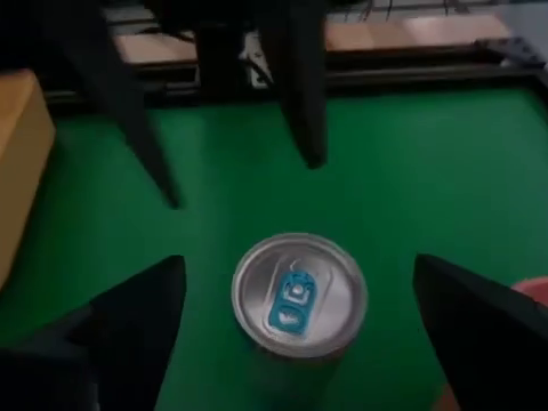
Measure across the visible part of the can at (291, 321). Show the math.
Physical size ≈ 4.6 cm
Opposite edges: (238, 321), (362, 321)
Apparent size = 362 - 238 = 124 px
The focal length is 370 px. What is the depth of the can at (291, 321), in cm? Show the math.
Distance from the camera = focal length · physical size / apparent size = 370 · 4.6 / 124 = 13.7 cm
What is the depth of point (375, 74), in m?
0.45
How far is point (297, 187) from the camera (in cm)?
35.3
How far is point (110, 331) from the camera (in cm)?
6.5
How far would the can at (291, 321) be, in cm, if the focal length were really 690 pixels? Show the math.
Distance from the camera = focal length · physical size / apparent size = 690 · 4.6 / 124 = 25.6 cm
